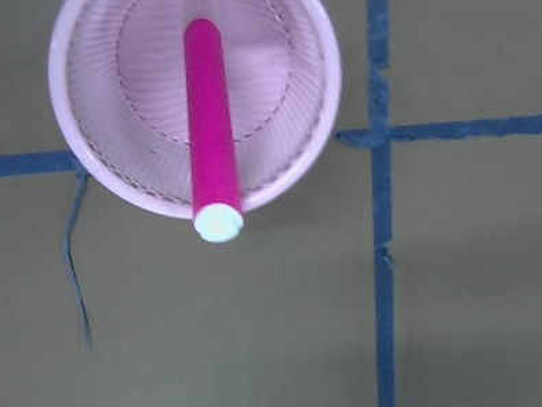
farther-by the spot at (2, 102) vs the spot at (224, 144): 8.4 centimetres.
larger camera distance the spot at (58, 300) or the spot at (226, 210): The spot at (58, 300).
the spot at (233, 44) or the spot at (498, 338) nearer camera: The spot at (233, 44).
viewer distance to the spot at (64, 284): 32.2 centimetres.
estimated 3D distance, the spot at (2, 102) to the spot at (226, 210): 15.3 centimetres.
